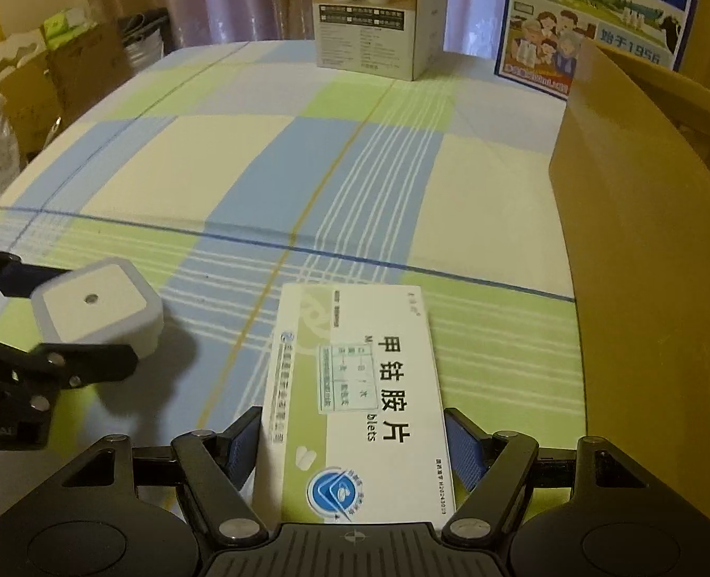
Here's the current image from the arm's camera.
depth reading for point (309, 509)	11 cm
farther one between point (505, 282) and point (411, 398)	point (505, 282)
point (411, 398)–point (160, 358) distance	15 cm
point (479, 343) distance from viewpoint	20 cm
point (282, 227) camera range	26 cm
